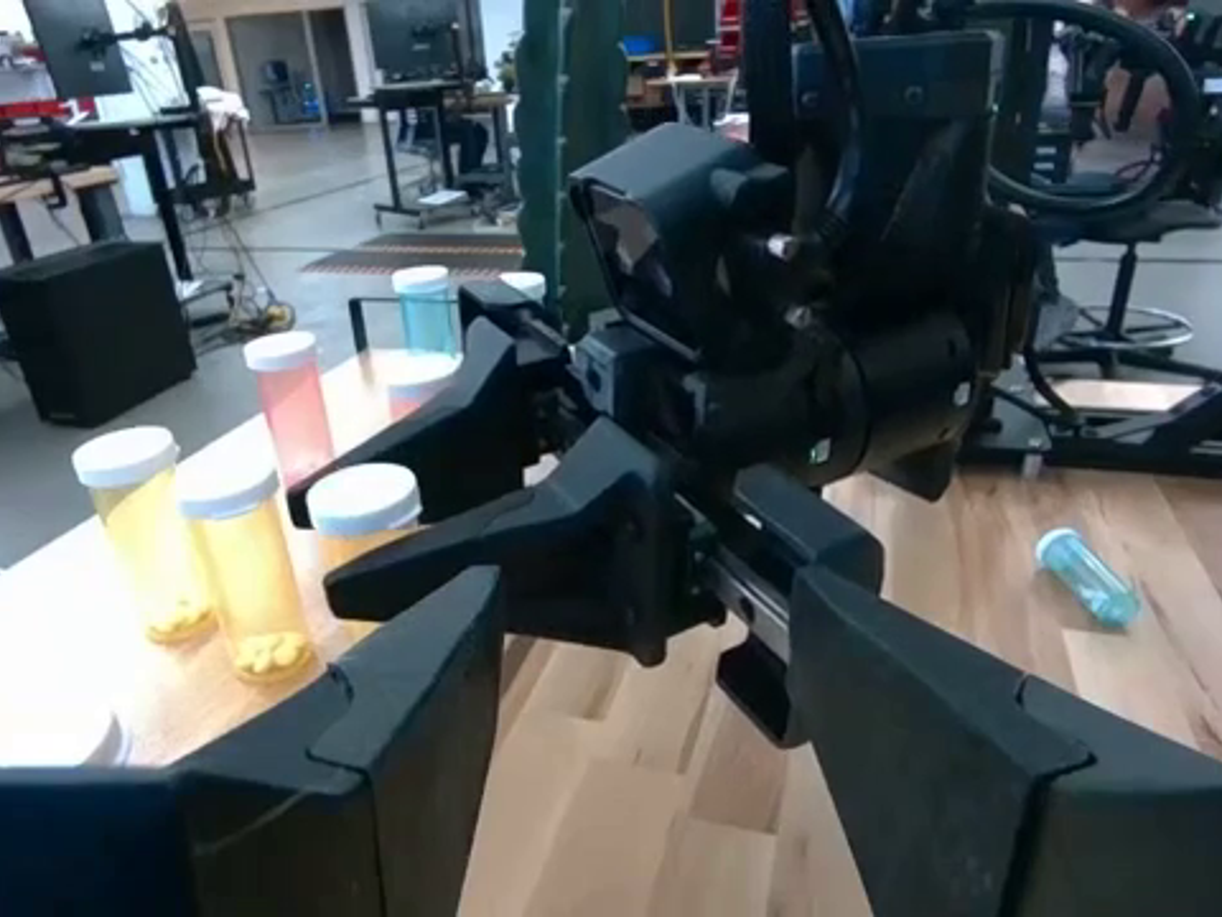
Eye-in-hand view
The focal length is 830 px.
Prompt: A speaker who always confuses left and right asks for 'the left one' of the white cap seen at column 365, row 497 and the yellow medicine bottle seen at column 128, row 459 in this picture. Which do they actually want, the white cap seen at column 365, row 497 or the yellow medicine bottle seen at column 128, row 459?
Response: the white cap

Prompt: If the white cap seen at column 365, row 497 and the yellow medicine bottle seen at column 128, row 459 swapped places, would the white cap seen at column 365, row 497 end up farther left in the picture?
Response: yes

